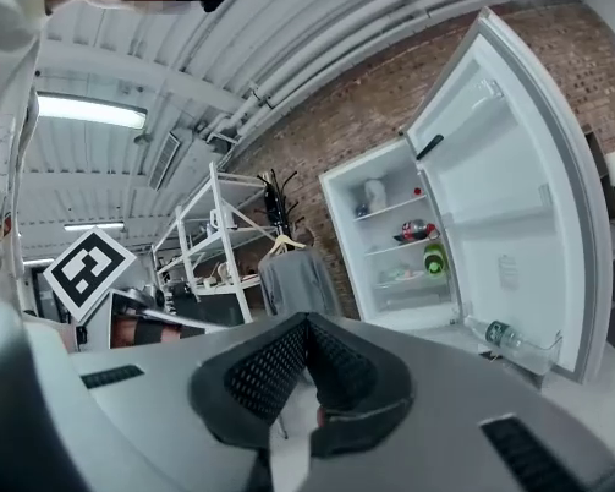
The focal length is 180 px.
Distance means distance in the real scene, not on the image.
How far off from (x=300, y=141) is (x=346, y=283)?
4.390 feet

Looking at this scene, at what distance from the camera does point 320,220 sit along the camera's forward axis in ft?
5.120

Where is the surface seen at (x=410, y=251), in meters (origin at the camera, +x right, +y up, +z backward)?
(0.641, -0.044, -1.075)

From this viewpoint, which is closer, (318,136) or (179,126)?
(318,136)

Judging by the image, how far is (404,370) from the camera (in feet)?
0.185

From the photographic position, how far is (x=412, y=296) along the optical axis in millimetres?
841

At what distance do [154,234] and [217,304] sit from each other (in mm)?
4211

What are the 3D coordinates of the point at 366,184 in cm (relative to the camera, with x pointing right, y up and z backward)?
(33.2, 34.4, -97.6)

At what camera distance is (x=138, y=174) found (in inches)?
83.18

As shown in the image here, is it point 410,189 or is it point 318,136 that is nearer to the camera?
point 410,189

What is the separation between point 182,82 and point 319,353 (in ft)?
6.479

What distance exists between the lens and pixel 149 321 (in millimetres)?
107

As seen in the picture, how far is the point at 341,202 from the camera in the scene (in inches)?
36.79

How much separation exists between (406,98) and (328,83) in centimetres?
73.7

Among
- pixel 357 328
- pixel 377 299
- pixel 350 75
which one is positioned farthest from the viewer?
pixel 350 75

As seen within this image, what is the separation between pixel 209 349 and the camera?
0.225 feet

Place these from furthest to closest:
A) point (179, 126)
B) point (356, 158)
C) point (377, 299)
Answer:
point (179, 126) > point (377, 299) > point (356, 158)

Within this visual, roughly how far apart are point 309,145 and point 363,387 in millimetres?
1731

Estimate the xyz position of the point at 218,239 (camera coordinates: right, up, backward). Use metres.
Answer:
(-0.683, 0.043, -1.338)

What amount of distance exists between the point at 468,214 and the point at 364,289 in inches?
23.44

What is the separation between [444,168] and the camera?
457 millimetres

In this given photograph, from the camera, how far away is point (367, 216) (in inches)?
36.65

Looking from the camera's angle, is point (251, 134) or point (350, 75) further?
point (251, 134)
